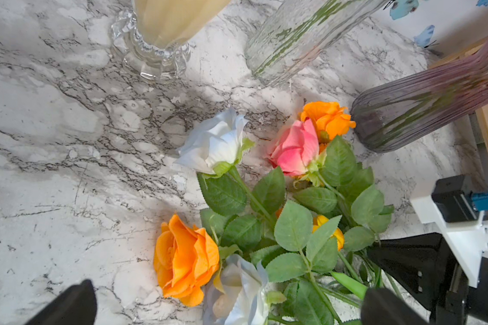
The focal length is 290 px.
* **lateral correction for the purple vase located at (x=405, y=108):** right
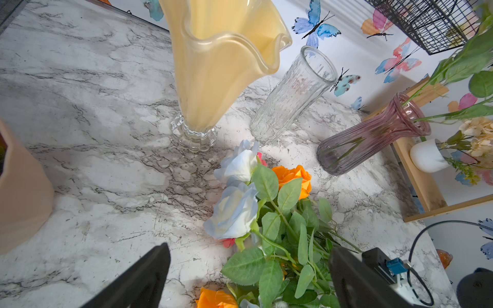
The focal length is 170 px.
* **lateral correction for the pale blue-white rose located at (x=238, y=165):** left
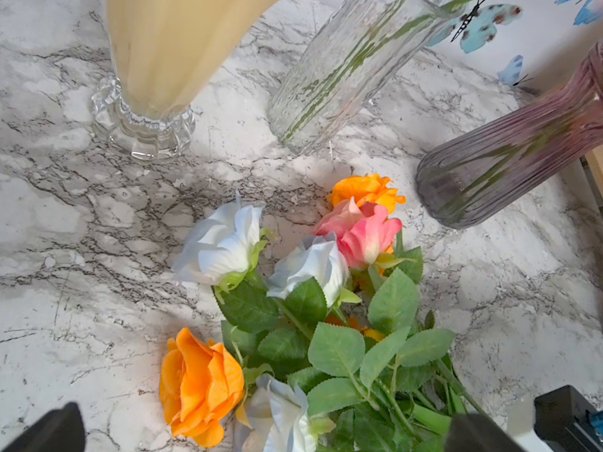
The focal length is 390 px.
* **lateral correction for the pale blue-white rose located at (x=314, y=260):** right
